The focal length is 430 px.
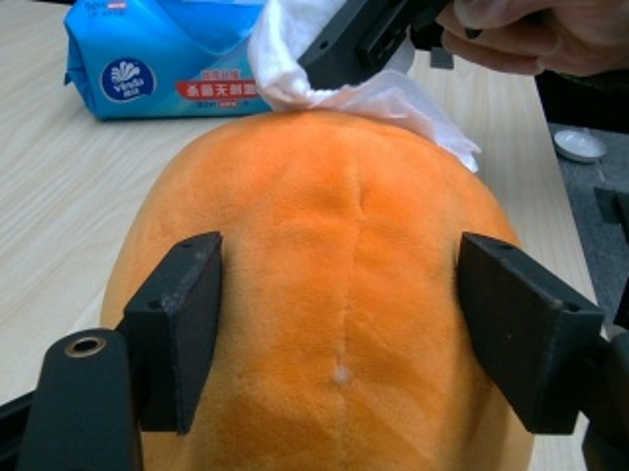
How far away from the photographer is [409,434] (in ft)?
0.236

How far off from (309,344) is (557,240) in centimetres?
21.1

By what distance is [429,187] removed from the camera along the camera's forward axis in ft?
0.333

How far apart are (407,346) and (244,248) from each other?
3.8cm

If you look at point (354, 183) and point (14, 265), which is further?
point (14, 265)

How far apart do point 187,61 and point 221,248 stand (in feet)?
0.763

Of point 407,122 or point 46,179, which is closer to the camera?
point 407,122

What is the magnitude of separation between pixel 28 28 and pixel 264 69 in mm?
450

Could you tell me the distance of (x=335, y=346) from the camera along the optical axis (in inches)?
3.04

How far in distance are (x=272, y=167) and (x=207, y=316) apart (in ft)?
0.124

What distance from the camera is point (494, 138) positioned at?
312 millimetres

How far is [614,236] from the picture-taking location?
3.902ft

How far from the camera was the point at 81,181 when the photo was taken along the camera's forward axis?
0.254 m

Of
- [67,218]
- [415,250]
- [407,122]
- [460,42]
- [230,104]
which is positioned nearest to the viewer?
[415,250]

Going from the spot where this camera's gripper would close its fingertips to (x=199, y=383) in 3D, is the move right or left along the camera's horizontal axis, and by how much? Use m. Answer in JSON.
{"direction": "left", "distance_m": 0.026}

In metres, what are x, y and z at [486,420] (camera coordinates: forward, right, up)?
(0.082, 0.033, -0.035)

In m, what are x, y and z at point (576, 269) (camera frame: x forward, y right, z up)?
(0.224, 0.136, -0.018)

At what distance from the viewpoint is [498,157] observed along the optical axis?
294 millimetres

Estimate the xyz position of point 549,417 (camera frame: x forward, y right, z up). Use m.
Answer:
(0.071, 0.038, -0.030)

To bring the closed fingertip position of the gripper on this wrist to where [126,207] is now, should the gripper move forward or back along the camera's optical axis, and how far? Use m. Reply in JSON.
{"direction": "forward", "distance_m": 0.126}

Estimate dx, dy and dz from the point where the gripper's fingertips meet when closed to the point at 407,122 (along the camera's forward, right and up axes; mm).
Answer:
(14, 21, 41)

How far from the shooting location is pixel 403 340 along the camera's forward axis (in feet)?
0.259

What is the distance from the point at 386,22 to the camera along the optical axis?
0.425 feet

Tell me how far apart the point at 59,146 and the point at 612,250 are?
130.4 centimetres

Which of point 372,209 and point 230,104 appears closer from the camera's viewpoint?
point 372,209

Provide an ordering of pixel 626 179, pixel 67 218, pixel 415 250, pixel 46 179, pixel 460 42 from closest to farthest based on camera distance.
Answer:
pixel 415 250 → pixel 460 42 → pixel 67 218 → pixel 46 179 → pixel 626 179

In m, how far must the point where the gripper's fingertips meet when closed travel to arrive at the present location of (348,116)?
0.041
